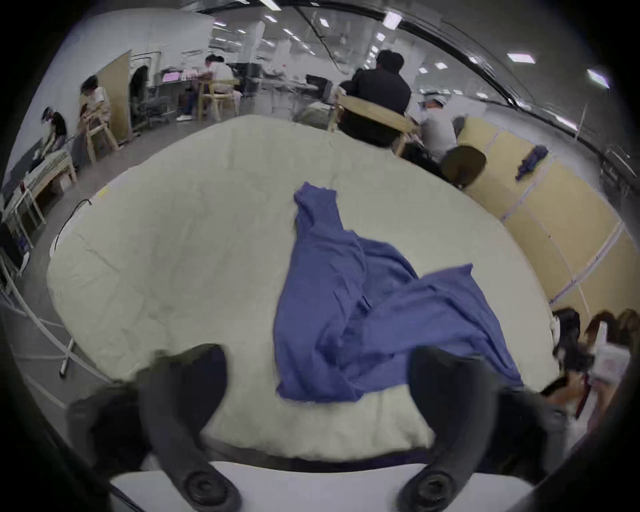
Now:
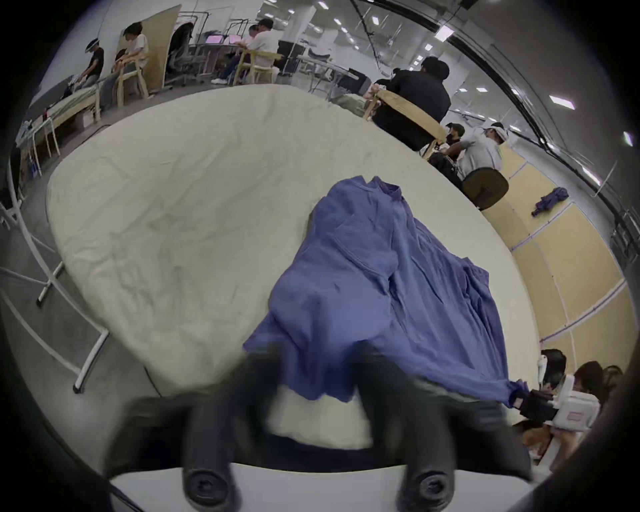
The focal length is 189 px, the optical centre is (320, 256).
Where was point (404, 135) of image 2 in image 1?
[372, 136]
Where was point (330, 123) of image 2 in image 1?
[294, 151]
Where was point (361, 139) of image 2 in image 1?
[327, 159]
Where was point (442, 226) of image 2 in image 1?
[421, 229]
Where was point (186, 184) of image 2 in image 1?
[174, 264]
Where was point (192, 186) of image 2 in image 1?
[179, 265]
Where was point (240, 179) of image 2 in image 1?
[219, 248]
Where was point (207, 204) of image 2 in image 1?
[196, 281]
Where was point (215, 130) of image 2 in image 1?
[185, 194]
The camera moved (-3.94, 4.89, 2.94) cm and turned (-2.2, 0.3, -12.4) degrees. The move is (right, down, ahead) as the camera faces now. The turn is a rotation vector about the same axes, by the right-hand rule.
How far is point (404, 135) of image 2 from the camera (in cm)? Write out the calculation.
In image 1: (372, 136)
Lens distortion: too large to triangulate
Depth by eye ~ 98.2 cm
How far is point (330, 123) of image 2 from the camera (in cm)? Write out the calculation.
In image 1: (294, 151)
Lens distortion: too large to triangulate
Depth by eye ~ 50.2 cm
